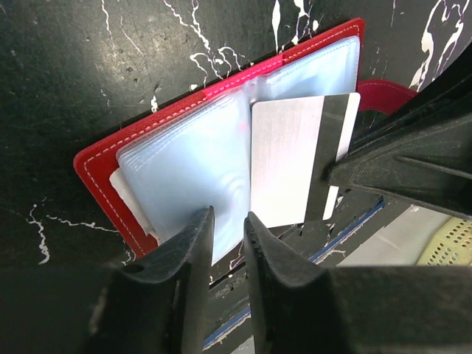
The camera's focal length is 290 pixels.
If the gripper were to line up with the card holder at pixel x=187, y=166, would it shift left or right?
My answer: left.
